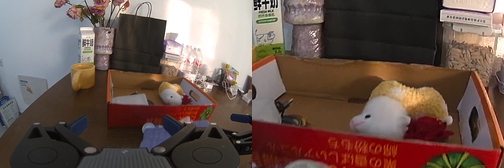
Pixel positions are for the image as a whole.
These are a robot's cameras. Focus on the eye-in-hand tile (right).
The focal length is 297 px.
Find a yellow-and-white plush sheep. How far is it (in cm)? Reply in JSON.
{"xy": [401, 111], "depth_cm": 34.4}
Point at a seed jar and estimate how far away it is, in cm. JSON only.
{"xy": [469, 53], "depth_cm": 55.0}
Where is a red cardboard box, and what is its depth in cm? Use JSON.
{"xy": [365, 161], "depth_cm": 25.2}
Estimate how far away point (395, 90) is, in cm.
37.6
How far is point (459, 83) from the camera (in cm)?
43.2
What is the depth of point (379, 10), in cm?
59.8
